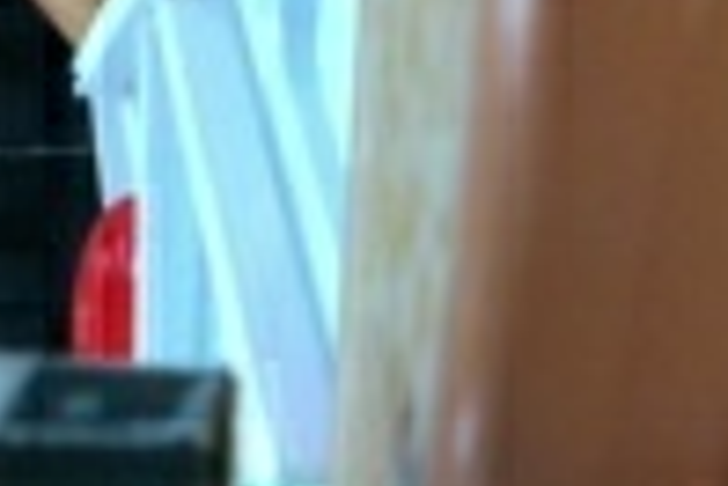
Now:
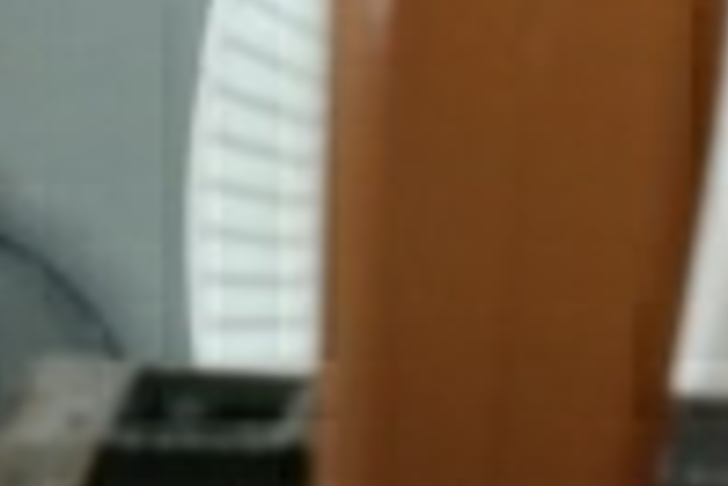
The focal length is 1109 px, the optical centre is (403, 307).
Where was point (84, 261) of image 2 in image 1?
out of view
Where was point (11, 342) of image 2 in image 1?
out of view
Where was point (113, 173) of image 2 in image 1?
out of view
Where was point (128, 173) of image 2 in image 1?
out of view
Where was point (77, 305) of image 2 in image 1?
out of view
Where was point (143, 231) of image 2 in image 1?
out of view
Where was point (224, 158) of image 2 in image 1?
out of view
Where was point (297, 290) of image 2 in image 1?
out of view
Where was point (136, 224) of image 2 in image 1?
out of view
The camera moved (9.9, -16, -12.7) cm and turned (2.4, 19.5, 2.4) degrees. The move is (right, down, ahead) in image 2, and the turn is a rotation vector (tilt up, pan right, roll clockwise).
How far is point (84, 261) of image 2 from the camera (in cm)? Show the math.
In image 1: out of view, so can't triangulate
Estimated depth ≈ 29.2 cm
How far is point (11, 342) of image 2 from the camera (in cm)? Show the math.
In image 1: out of view, so can't triangulate
Estimated depth ≈ 30.7 cm
